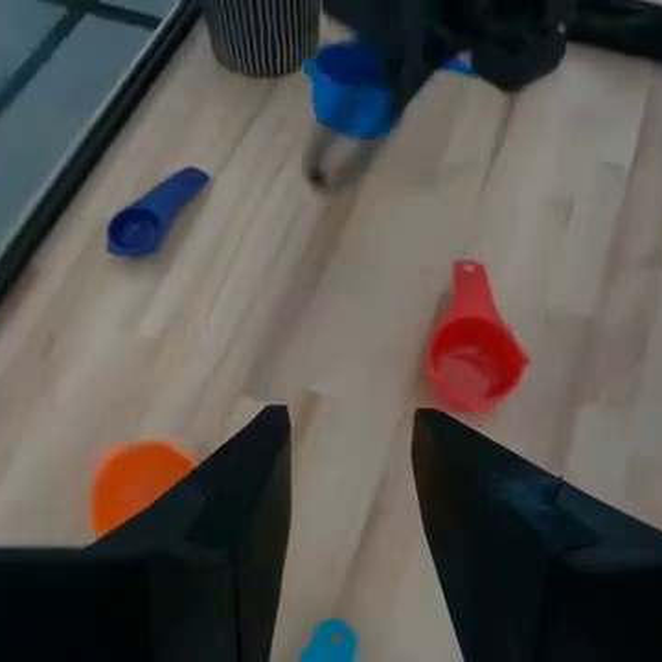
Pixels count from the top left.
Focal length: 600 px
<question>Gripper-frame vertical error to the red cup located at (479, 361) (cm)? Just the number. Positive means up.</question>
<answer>-13.8</answer>
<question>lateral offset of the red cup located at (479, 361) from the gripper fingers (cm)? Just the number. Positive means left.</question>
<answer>-13.7</answer>
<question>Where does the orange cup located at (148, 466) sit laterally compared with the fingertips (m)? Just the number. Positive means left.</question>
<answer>+0.132</answer>
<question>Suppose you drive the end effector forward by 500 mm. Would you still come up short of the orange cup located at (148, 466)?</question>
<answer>no</answer>
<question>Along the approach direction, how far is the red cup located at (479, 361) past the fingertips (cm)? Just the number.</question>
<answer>37.6</answer>
